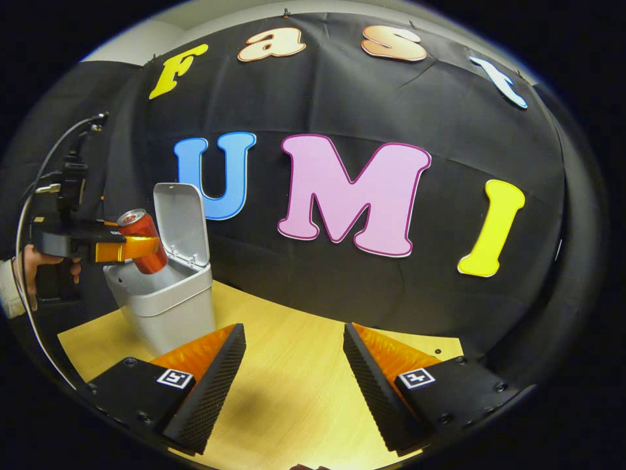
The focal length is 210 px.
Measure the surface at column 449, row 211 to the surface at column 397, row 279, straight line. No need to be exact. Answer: 26 centimetres
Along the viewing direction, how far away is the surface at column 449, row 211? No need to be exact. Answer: 45 centimetres
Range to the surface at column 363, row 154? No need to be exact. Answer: 47 centimetres
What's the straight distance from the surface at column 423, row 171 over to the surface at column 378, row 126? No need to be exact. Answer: 17 centimetres
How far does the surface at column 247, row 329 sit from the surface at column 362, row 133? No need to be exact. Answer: 73 centimetres
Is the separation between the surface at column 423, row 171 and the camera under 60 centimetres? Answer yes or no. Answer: yes
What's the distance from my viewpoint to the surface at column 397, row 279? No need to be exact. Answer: 56 centimetres
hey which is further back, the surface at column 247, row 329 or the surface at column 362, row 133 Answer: the surface at column 247, row 329
